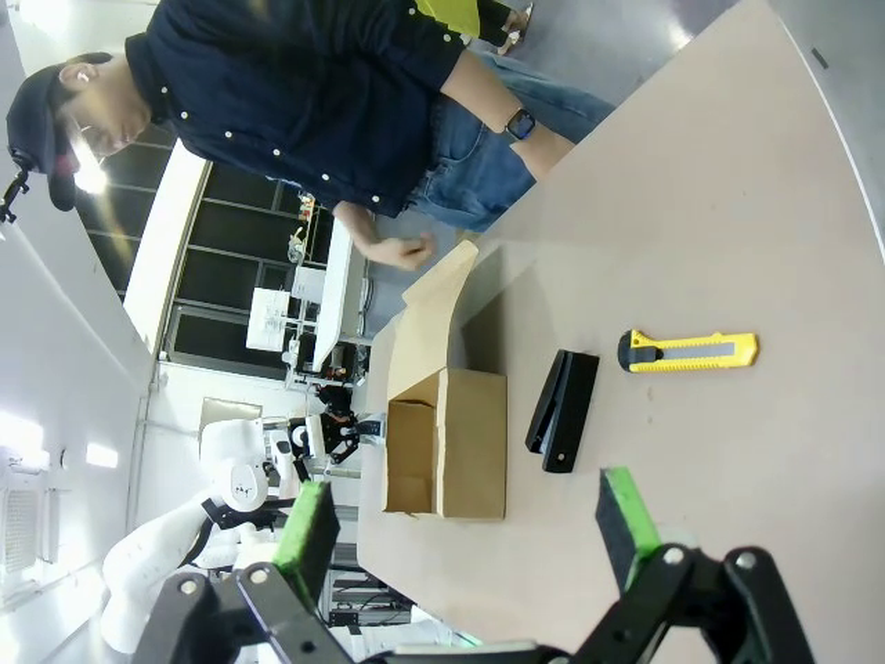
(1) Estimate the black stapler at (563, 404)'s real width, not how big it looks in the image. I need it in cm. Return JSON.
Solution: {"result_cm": 5.0}
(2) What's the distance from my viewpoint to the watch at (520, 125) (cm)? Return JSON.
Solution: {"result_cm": 68.7}
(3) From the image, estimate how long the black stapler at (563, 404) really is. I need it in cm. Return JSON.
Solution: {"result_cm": 11.9}
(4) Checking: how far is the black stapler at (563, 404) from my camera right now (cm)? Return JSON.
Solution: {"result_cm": 46.6}
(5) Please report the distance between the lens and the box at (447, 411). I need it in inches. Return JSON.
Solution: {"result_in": 23.2}
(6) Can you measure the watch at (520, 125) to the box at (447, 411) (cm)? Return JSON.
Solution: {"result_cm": 43.0}
